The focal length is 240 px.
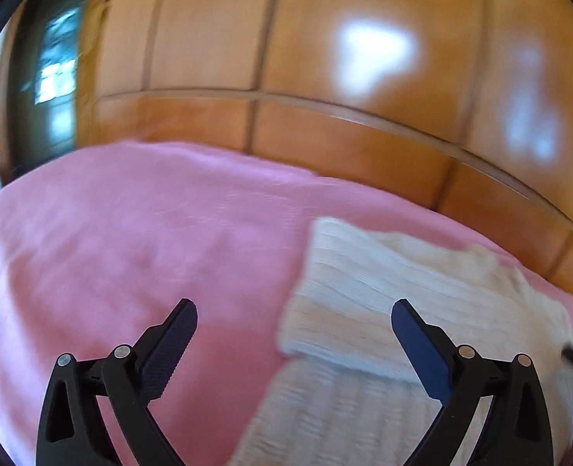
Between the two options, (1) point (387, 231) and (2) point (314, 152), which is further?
(2) point (314, 152)

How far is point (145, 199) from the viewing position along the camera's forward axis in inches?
12.06

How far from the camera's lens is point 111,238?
23.4 cm

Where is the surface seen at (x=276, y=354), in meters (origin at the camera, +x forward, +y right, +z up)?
(0.164, -0.008, -0.092)

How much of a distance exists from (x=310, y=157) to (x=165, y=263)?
316 mm

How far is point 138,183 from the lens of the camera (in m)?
0.340

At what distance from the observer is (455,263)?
23.6 cm

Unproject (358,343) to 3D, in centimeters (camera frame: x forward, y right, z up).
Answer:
(14.4, 4.8, -7.5)

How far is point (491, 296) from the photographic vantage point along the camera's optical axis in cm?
19.0

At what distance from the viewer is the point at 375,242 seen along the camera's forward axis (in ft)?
0.761

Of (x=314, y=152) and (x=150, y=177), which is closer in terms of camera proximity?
(x=150, y=177)

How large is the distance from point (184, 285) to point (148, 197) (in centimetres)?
18.4

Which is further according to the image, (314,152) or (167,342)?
(314,152)

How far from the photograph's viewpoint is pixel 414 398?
0.394ft

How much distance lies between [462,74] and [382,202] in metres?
0.272

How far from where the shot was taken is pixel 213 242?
25.6cm

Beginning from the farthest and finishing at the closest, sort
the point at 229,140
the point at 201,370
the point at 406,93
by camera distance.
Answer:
1. the point at 229,140
2. the point at 406,93
3. the point at 201,370

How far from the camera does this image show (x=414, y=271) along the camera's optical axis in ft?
0.702

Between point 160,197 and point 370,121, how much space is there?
13.79 inches

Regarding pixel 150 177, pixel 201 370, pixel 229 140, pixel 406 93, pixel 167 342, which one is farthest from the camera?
pixel 229 140

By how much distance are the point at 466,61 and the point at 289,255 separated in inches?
16.03

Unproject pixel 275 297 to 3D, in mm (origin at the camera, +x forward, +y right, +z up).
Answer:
(208, -10, -58)

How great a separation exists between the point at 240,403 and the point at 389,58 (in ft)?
1.510
